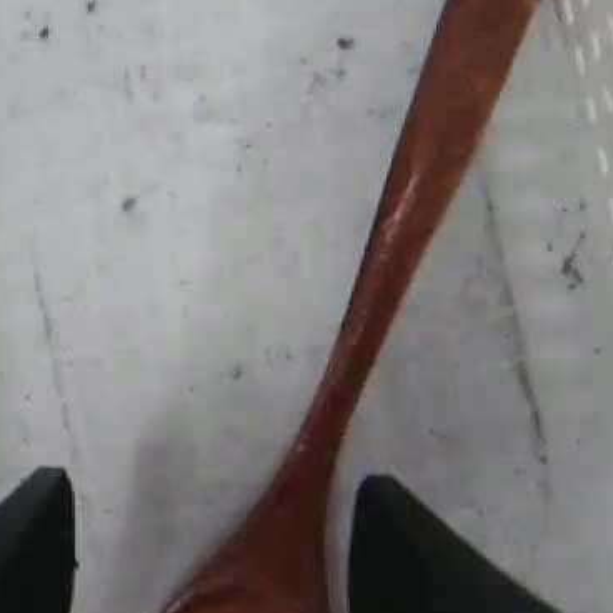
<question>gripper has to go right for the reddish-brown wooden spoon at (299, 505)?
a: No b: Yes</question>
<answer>b: Yes</answer>
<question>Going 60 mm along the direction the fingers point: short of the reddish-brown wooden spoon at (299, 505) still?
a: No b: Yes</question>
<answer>a: No</answer>
